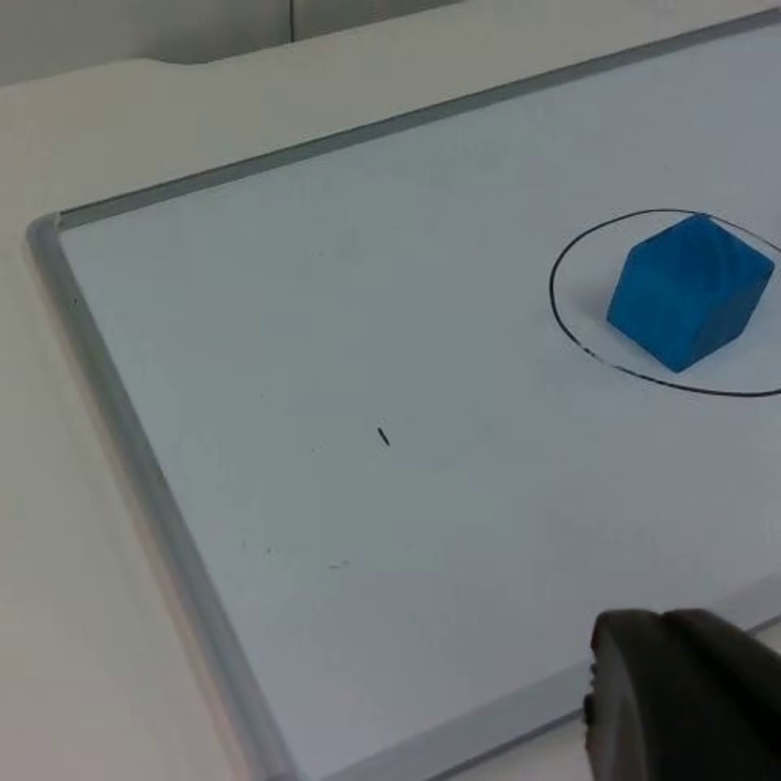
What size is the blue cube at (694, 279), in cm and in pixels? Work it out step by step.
Real size ≈ 6.8 cm
Edges: (646, 350), (728, 231)
Apparent size = √((728 − 646)² + (350 − 231)²) = 145 px
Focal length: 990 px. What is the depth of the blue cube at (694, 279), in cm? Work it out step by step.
Depth = focal length × real size ÷ apparent size = 990 × 6.8 ÷ 145 = 46.4 cm
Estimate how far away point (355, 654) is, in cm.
41.3
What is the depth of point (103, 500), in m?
0.47
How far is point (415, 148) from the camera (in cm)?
64.1
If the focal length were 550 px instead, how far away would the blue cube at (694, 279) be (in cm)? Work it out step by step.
Depth = focal length × real size ÷ apparent size = 550 × 6.8 ÷ 145 = 25.8 cm
